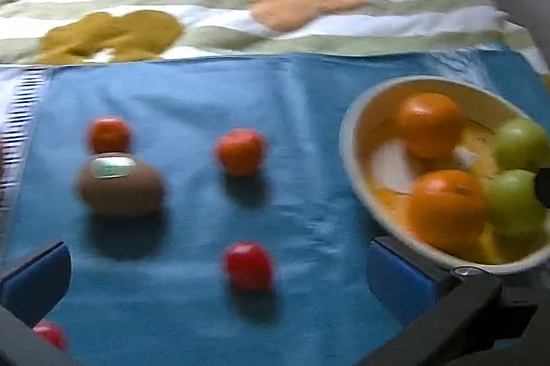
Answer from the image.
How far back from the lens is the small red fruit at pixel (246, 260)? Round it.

Approximately 30 centimetres.

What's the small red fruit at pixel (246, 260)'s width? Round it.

Approximately 3 centimetres.

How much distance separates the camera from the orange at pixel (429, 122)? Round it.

Approximately 35 centimetres.

